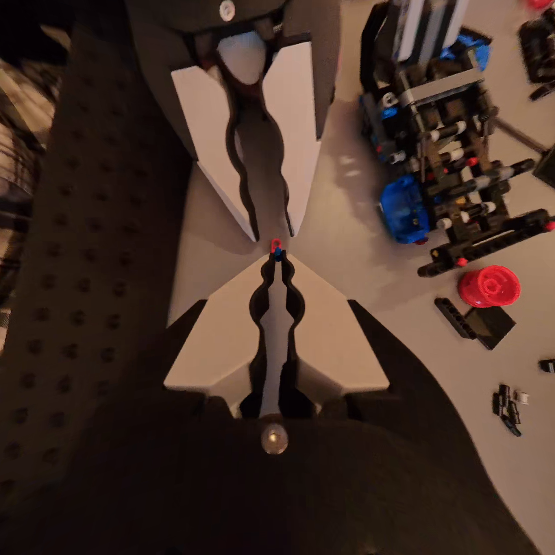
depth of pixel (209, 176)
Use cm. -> 14.3cm.
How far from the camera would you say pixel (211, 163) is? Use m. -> 0.138m.
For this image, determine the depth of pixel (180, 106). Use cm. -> 12.2cm.
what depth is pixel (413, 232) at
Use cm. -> 17.1cm.
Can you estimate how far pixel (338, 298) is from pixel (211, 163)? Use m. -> 0.108m.
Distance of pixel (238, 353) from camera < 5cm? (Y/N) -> N.
